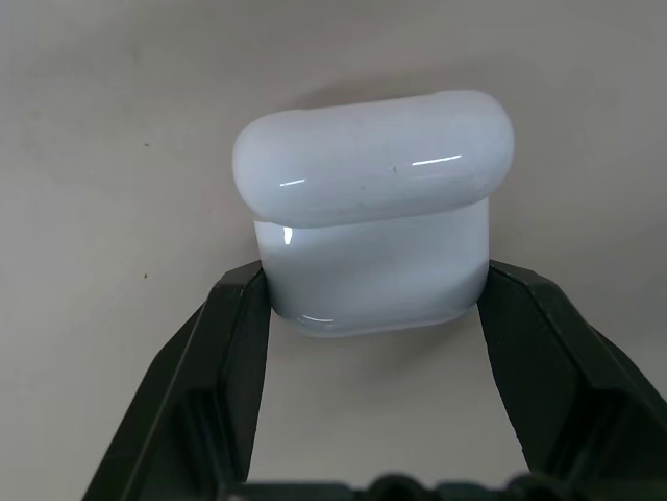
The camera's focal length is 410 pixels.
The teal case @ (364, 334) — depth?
no teal case visible
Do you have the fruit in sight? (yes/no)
no
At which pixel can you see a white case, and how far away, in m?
(375, 235), 0.081 metres
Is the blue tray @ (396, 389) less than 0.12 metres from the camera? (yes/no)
not found
